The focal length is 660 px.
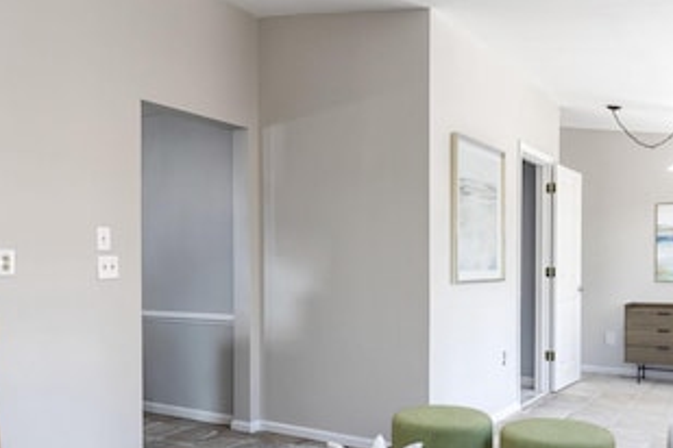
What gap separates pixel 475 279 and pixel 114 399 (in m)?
2.52

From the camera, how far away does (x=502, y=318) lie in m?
5.08

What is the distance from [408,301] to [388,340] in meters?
0.29

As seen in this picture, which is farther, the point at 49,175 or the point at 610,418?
the point at 610,418

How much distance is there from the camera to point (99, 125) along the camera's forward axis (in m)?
3.76

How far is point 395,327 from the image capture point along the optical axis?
416 centimetres

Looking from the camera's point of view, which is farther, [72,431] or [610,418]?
[610,418]

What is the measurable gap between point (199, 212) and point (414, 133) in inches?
72.6

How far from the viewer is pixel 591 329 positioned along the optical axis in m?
7.37

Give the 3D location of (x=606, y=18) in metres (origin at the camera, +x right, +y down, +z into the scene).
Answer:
(1.58, -1.18, 3.89)

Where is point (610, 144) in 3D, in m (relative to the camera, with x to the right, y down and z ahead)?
(3.11, -0.88, 7.42)

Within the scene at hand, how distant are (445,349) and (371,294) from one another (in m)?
0.61

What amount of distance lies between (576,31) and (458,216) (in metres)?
1.36

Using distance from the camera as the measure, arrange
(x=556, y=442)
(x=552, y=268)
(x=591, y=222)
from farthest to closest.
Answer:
1. (x=591, y=222)
2. (x=552, y=268)
3. (x=556, y=442)

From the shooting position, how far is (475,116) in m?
4.78

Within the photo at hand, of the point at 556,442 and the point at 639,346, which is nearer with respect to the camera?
the point at 556,442

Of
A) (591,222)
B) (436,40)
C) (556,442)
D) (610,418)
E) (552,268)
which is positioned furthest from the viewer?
(591,222)

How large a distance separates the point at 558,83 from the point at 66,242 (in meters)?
4.07

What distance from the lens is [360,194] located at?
172 inches

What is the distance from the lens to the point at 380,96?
434 centimetres

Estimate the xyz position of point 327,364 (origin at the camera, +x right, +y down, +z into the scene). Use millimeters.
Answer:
(-53, 961, 4404)

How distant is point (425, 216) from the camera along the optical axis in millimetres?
4126

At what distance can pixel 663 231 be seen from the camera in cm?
707
